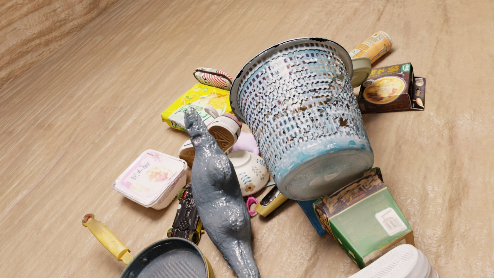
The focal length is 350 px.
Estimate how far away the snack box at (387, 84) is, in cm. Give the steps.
Edge pixels: (360, 88), (425, 87)
Physical size across the view ≈ 14.4 cm
Apparent size = sqrt((425 - 360)^2 + (88 - 87)^2) = 65 px
Depth = focal length * physical size / apparent size = 350 * 14.4 / 65 = 77.5 cm
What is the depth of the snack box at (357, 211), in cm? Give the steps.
Edge pixels: (344, 186), (381, 255)
Physical size across the view ≈ 11.7 cm
Apparent size = sqrt((381 - 344)^2 + (255 - 186)^2) = 78 px
Depth = focal length * physical size / apparent size = 350 * 11.7 / 78 = 52.5 cm
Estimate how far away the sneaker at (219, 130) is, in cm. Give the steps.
Edge pixels: (224, 113), (191, 167)
Physical size across the view ≈ 14.1 cm
Apparent size = sqrt((224 - 191)^2 + (167 - 113)^2) = 63 px
Depth = focal length * physical size / apparent size = 350 * 14.1 / 63 = 78.3 cm
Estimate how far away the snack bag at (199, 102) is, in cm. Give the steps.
Edge pixels: (167, 124), (228, 91)
Physical size across the view ≈ 19.2 cm
Apparent size = sqrt((228 - 167)^2 + (124 - 91)^2) = 69 px
Depth = focal length * physical size / apparent size = 350 * 19.2 / 69 = 97.4 cm
